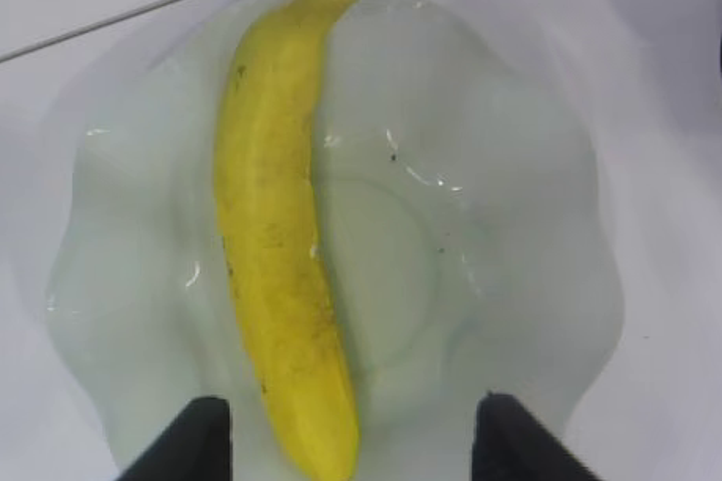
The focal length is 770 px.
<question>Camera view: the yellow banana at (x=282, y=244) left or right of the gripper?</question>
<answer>Looks like left.</answer>
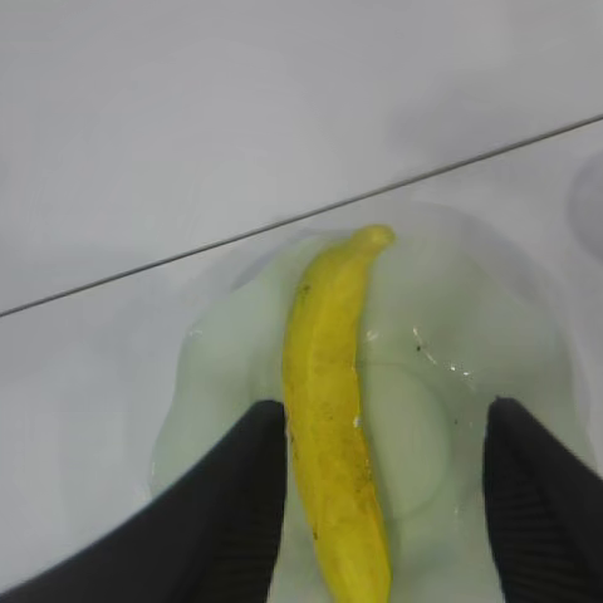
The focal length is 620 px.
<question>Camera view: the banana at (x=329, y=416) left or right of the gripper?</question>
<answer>Looks like left.</answer>
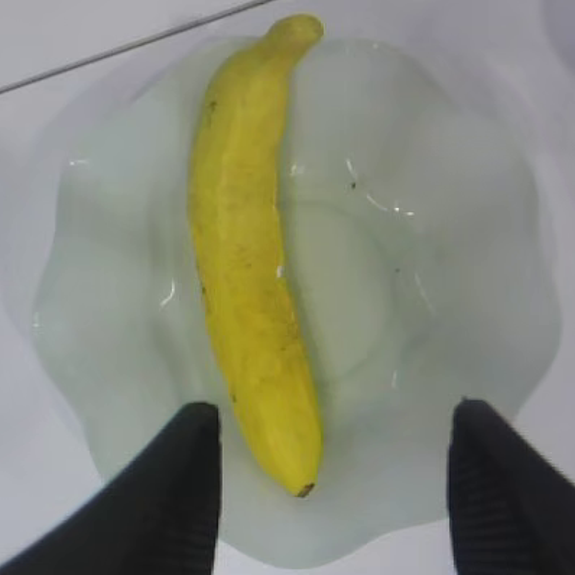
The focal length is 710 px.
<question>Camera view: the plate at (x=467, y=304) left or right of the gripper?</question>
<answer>Looks like right.</answer>
